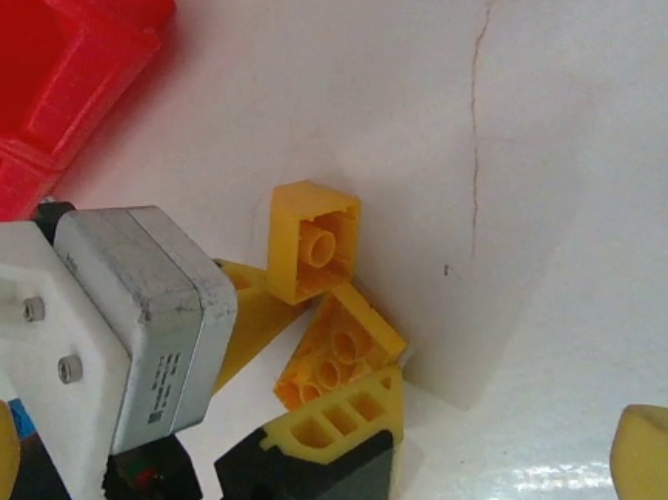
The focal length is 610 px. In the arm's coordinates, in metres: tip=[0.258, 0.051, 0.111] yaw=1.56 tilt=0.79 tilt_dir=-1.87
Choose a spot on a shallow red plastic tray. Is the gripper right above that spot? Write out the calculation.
Shallow red plastic tray: at (6, 0)
Spot straight below the gripper: (571, 273)
Error right in the image ≈ -0.304 m
Error up in the image ≈ 0.085 m
Image right, in the arm's axes = (cos(yaw), sin(yaw)) = (cos(1.56), sin(1.56)) = (0.011, 1.000)
Image up, in the arm's axes = (-sin(yaw), cos(yaw)) = (-1.000, 0.011)
Move = error right × image right + error up × image up = -0.304 × (0.011, 1.000) + 0.085 × (-1.000, 0.011) = (-0.088, -0.303) m
Goal = tip + move = (0.258, 0.051) + (-0.088, -0.303) = (0.170, -0.252) m
Distance to move = √((-0.088)² + (-0.303)²) = 0.316 m
Lined up (within 0.02 m)? 0.316 ≥ 0.02, so no
